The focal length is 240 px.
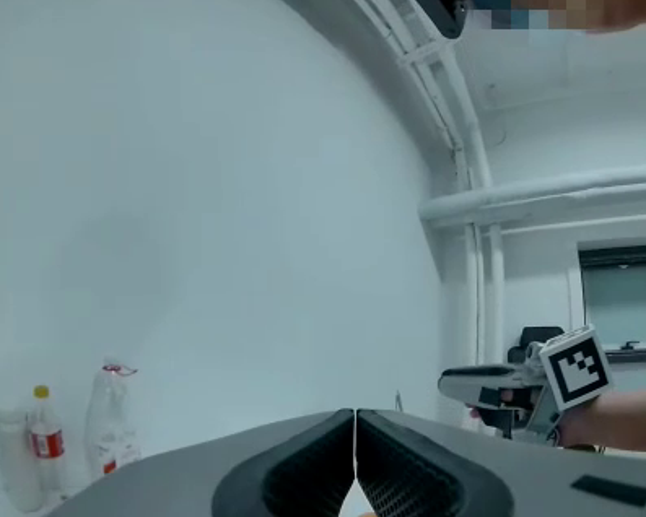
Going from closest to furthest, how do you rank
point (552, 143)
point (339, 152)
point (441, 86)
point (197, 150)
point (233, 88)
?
point (197, 150) → point (233, 88) → point (339, 152) → point (552, 143) → point (441, 86)

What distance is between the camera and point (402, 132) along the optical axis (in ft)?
6.150

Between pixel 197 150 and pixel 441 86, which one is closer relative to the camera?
pixel 197 150

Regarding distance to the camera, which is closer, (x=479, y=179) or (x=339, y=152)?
(x=339, y=152)

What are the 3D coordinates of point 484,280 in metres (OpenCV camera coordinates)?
(1.302, 0.154, 1.724)

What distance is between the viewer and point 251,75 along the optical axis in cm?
84.1

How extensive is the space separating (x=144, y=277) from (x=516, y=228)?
2.467 meters

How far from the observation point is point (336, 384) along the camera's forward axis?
0.942 metres

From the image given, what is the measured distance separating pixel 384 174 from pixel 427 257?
0.773m

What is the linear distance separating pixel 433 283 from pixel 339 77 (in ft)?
5.392

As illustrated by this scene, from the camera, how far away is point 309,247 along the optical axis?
3.162 feet

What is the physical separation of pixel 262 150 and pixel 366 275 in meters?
0.743

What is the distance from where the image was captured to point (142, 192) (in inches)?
21.36

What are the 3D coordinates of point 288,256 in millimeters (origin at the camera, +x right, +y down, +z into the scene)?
(-122, -10, 875)

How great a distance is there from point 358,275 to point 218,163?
765mm

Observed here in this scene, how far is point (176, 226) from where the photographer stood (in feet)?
1.967

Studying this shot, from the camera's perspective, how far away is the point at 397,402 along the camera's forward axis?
1.256m

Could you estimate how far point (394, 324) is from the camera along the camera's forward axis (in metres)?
1.346

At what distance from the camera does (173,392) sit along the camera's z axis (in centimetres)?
50.9

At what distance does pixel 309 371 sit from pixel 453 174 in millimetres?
2225

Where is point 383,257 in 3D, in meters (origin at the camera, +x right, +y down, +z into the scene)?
(0.339, -0.008, 1.358)

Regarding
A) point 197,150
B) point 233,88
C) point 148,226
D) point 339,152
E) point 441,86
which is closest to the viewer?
point 148,226

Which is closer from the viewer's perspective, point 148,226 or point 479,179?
point 148,226
